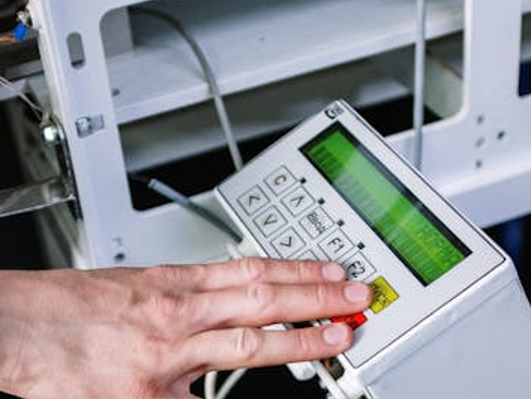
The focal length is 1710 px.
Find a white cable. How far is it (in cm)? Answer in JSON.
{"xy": [419, 47], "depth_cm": 84.5}
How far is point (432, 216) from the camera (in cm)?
78.6
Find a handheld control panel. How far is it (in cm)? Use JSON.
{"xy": [423, 330], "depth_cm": 75.9}
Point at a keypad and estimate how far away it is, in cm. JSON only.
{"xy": [309, 231], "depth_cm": 81.7}
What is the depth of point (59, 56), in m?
0.765
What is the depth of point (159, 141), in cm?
92.1
